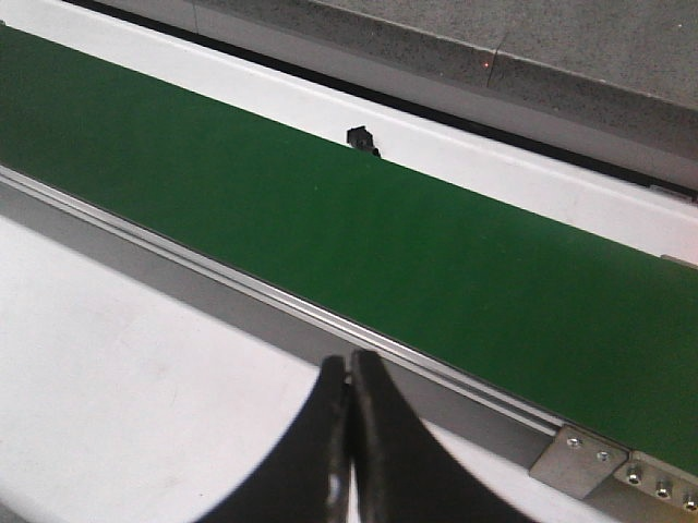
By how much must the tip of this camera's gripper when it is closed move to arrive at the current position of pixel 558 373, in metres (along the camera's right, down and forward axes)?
(0.115, 0.037, 0.182)

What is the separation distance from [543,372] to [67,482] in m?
0.279

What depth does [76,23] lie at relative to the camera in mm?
678

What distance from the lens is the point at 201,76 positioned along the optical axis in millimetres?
612

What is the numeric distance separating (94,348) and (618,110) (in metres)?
0.461

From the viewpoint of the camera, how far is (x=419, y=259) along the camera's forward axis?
351mm

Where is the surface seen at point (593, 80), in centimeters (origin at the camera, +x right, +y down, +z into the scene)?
(21.2, -14.4, 46.3)

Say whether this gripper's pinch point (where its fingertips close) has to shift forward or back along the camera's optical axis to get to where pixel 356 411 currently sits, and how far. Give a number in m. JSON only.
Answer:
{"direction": "back", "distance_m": 0.028}

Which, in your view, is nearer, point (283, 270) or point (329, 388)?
point (329, 388)

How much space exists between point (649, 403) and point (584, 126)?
0.302 m

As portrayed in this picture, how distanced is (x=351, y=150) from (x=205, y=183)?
115 mm

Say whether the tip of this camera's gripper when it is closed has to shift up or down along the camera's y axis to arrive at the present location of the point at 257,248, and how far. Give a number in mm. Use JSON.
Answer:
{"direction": "up", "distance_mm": 32}

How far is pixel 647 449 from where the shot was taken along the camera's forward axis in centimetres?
27.2

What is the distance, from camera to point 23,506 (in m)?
0.303

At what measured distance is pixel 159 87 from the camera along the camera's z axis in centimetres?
47.0

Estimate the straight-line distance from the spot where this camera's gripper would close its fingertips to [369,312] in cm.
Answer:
20.4

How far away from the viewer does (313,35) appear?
0.571 m

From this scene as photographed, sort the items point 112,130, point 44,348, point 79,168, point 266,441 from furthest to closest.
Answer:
point 112,130, point 79,168, point 44,348, point 266,441

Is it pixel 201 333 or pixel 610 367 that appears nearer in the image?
pixel 610 367

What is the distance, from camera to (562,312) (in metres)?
0.328

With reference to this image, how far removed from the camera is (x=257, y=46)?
628mm

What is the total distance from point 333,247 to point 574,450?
18.1 cm

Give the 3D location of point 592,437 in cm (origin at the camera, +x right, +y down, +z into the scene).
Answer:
(12.6, 9.7, 27.7)

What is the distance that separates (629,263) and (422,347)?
161 mm

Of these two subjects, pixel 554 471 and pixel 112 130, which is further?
pixel 112 130

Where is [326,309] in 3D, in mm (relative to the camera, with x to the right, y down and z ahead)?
(-11, 37, 321)

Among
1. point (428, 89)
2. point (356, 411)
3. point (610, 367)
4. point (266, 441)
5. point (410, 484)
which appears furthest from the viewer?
point (428, 89)
